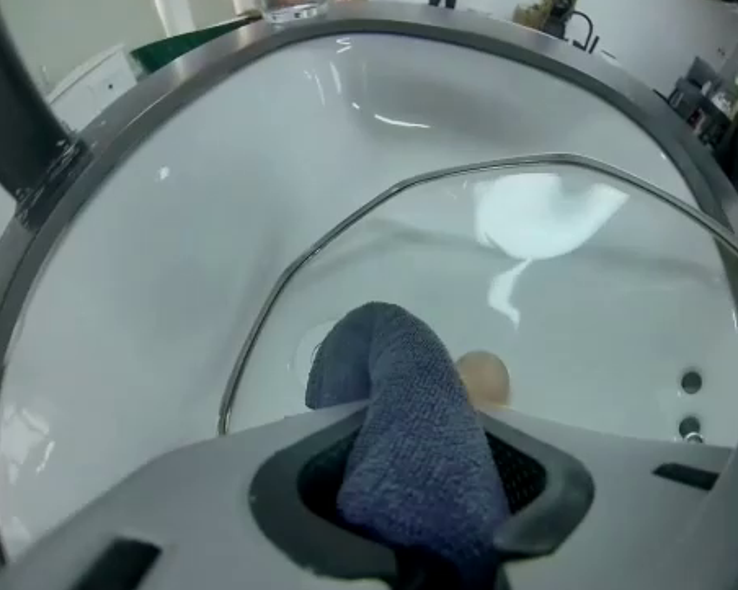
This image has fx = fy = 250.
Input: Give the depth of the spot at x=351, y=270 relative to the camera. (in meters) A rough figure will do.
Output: 0.21 m.
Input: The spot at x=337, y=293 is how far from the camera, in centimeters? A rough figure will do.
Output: 21 cm.
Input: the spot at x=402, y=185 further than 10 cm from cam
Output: Yes.
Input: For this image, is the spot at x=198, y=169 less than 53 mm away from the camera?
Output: No.
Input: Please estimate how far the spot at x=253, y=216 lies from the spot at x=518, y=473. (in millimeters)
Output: 197 mm.
